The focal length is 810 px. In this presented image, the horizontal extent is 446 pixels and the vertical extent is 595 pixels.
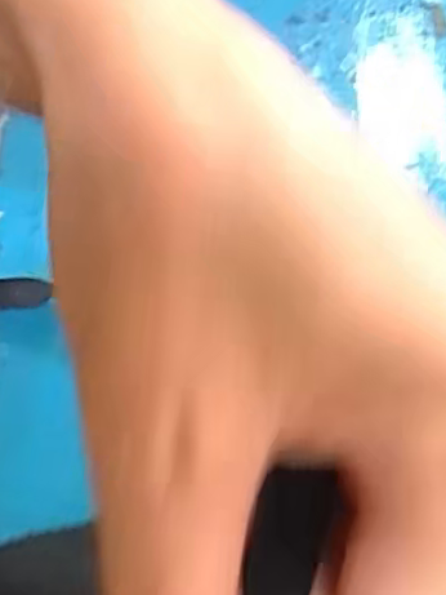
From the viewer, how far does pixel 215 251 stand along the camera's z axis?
0.370 ft

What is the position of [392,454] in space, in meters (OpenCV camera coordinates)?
(0.023, 0.021, 0.116)

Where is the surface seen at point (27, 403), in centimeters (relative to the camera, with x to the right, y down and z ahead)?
(-5.7, 2.9, 25.5)

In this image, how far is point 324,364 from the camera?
0.117 metres

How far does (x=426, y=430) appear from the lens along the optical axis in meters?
0.114

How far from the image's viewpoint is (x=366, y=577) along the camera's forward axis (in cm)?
12.0

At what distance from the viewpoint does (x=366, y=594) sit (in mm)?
121

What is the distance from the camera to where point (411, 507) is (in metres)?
0.116

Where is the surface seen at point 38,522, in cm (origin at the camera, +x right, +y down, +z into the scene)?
(-4.9, 5.8, 23.6)

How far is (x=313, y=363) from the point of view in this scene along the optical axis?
117 mm

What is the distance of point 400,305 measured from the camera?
115 millimetres

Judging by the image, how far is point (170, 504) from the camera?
0.379 feet
